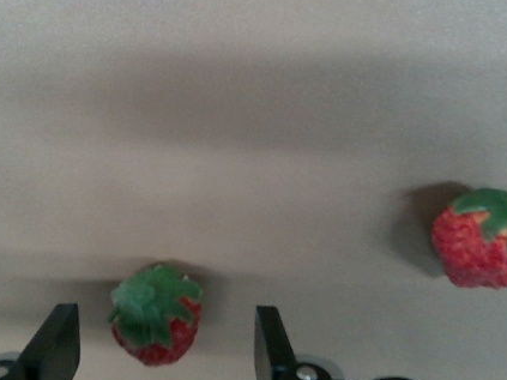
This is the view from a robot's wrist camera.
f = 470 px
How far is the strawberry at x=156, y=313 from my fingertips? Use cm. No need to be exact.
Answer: 2 centimeters
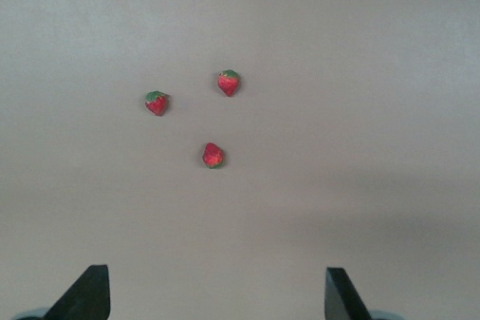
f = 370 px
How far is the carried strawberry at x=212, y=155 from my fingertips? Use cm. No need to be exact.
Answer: 40 centimeters
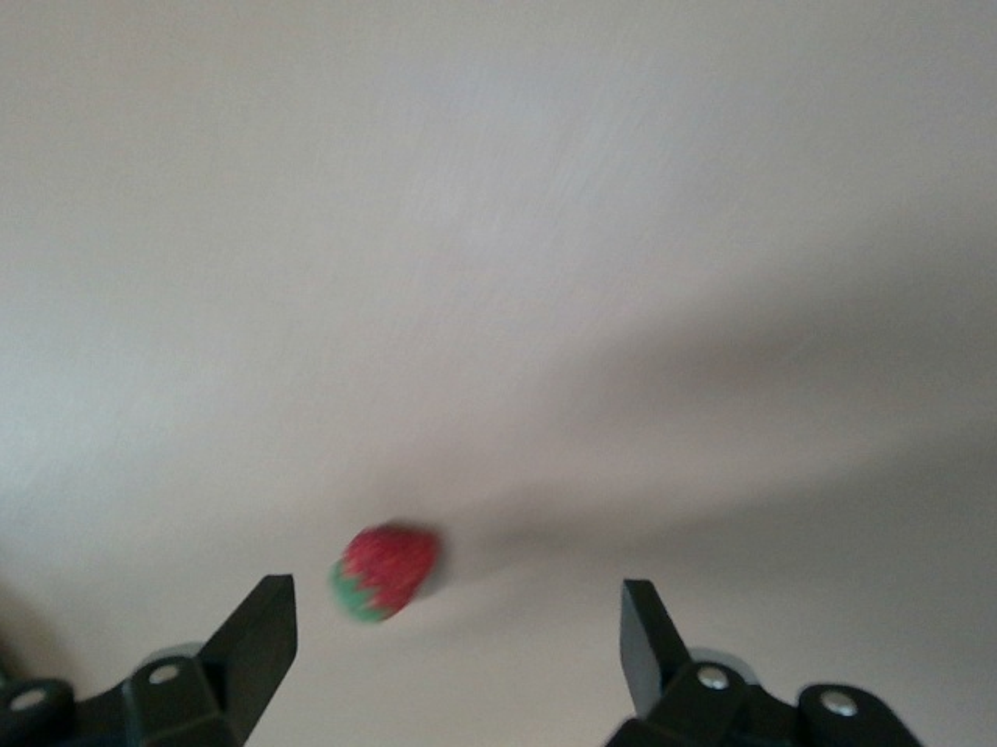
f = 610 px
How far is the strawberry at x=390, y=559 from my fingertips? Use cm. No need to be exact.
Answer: 7 centimeters
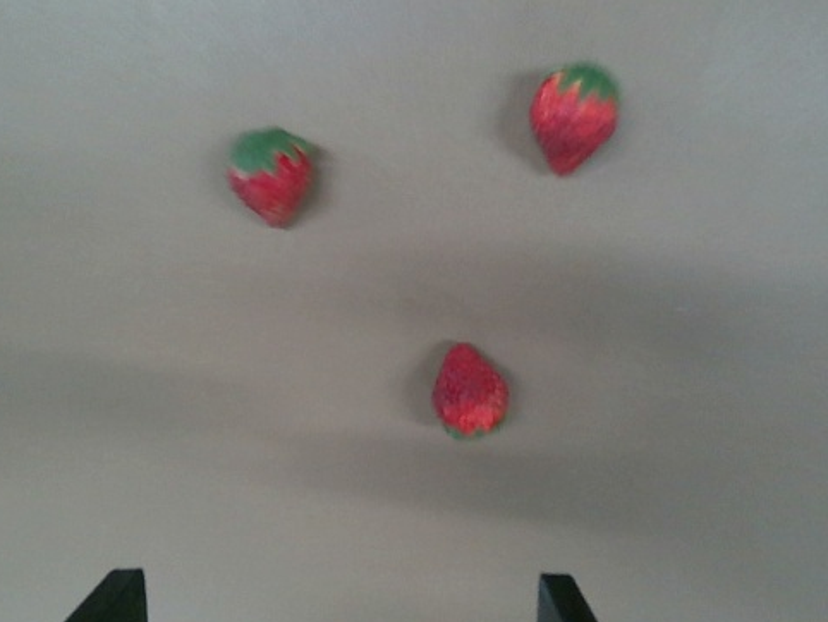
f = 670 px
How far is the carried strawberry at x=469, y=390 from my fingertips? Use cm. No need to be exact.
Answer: 12 centimeters
